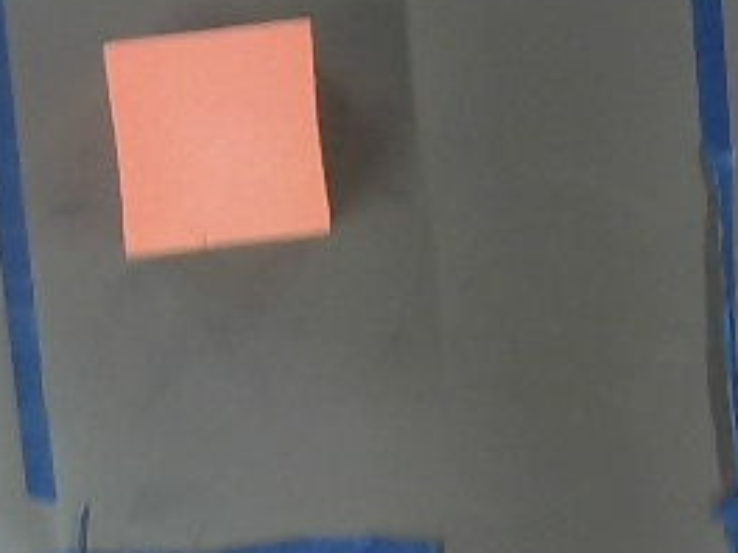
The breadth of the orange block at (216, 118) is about 5.8 centimeters.
